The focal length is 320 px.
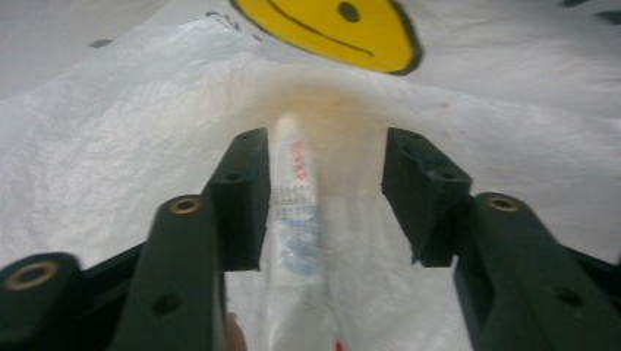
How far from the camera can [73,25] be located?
0.712 feet

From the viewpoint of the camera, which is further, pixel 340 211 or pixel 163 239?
pixel 340 211

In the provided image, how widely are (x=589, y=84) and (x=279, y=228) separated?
0.244 meters

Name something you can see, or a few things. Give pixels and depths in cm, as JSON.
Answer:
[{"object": "white tube", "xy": [293, 205], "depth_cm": 14.5}]

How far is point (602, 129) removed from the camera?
0.205 metres

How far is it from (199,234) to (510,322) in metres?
0.062

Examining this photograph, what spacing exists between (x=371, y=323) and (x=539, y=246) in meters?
0.082

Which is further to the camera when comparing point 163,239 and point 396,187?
point 396,187

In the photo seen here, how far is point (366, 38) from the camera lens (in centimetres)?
16.9

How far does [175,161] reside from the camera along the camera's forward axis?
0.173 m

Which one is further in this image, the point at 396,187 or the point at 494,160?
the point at 494,160

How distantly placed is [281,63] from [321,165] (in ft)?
0.304

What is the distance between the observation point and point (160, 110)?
19.3 cm

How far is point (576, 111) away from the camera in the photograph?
215 millimetres

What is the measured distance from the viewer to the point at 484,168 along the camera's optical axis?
0.591ft

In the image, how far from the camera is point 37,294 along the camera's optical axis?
0.053m

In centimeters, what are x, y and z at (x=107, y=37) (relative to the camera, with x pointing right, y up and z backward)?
(-14.4, 9.8, -22.3)

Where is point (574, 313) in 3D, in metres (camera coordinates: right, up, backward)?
(0.042, -0.022, -0.050)
